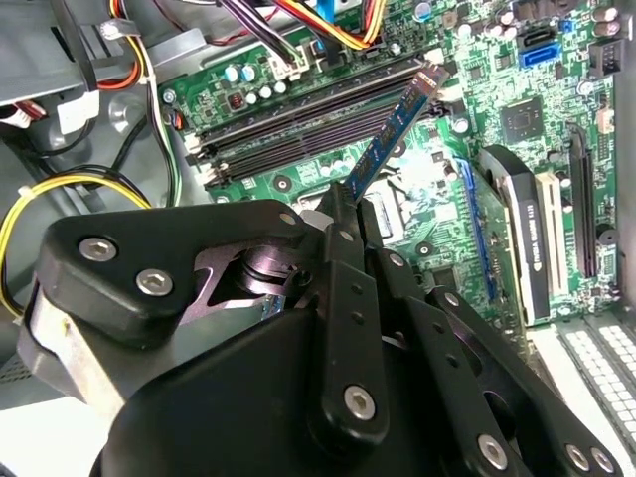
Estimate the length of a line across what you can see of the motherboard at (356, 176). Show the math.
True size ≈ 25.4 cm
Edge pixels: (198, 176), (614, 176)
Size in the image = 614 - 198 = 416 px
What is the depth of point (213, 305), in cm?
10.8
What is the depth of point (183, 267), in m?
0.082
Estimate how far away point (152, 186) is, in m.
0.278
